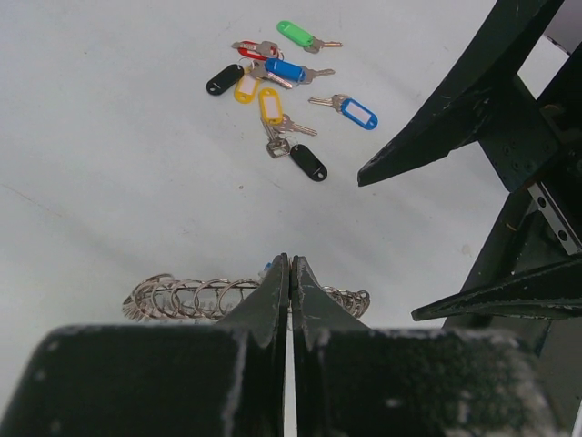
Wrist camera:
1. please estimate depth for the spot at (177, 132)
35.9 cm
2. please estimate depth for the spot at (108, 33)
37.8 cm
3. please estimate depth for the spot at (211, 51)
40.1 cm
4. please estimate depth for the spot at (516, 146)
18.5 cm
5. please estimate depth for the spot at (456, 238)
39.7 cm
